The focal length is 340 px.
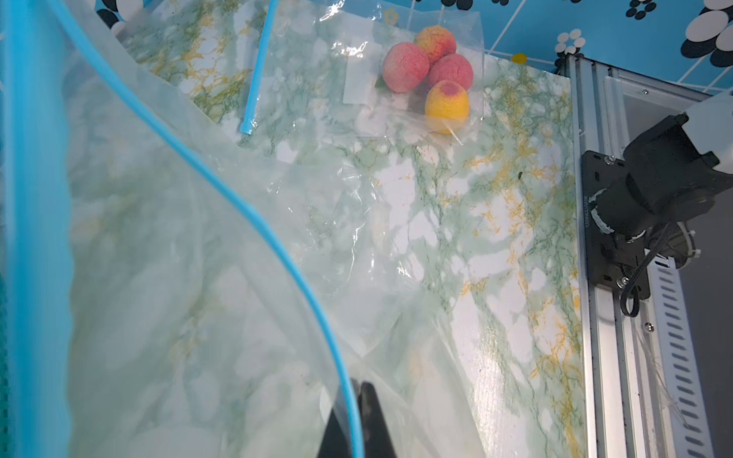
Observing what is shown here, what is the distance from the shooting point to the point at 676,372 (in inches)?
15.96

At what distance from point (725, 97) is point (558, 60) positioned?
0.389m

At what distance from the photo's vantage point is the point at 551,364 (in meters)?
0.388

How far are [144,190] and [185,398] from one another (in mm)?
231

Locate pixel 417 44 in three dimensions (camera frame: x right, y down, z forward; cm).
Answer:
(7.8, -26.8, 52.0)

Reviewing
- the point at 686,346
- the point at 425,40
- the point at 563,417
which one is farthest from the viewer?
the point at 425,40

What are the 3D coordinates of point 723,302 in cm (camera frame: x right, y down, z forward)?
(43.9, 8.5, 45.2)

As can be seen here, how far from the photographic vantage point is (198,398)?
0.322 m

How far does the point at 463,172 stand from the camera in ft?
1.576

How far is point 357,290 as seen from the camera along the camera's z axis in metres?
0.389

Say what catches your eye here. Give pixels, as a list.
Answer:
- blue zipper (33, 186)

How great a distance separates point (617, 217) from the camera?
43.2 cm

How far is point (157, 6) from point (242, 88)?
0.231 m

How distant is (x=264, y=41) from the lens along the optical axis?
0.510 meters

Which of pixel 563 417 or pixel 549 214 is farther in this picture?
pixel 549 214

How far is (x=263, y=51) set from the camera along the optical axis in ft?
1.651

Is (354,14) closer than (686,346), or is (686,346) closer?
(686,346)

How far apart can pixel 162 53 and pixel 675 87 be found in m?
0.870
